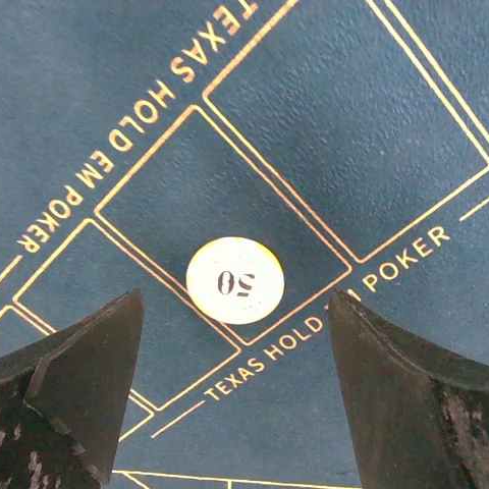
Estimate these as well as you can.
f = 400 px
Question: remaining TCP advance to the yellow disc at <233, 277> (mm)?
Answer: About 17 millimeters along the axis.

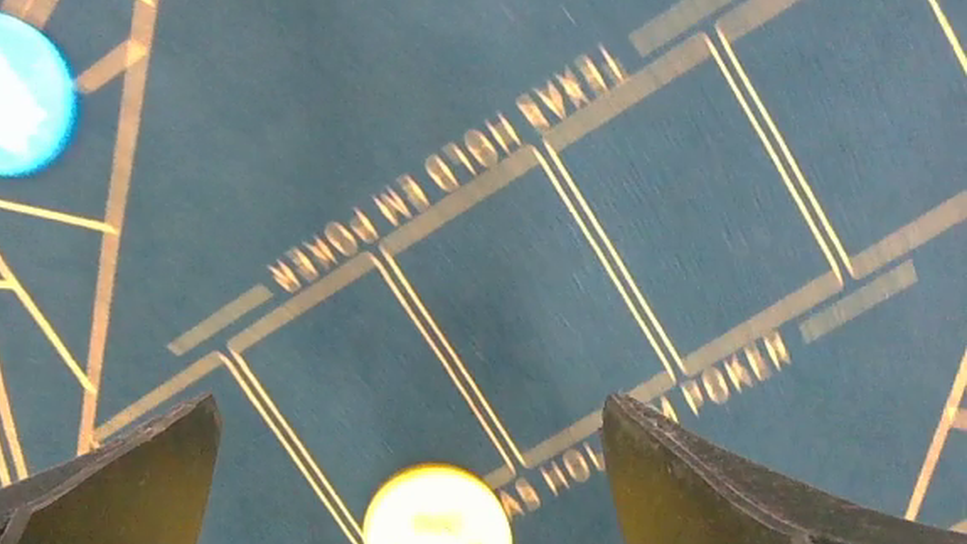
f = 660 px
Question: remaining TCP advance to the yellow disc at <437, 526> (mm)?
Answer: About 14 millimeters along the axis.

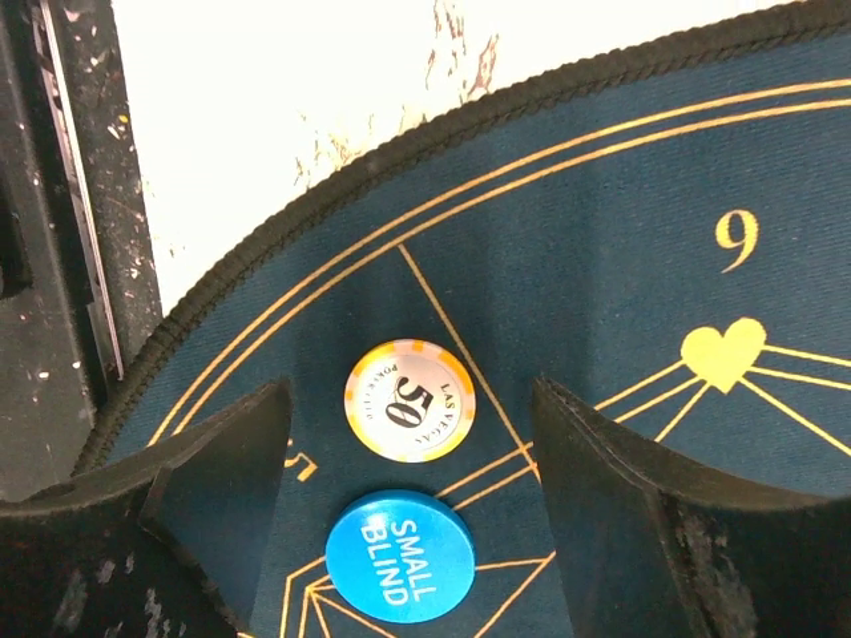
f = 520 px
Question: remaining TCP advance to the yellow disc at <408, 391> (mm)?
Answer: About 6 millimeters along the axis.

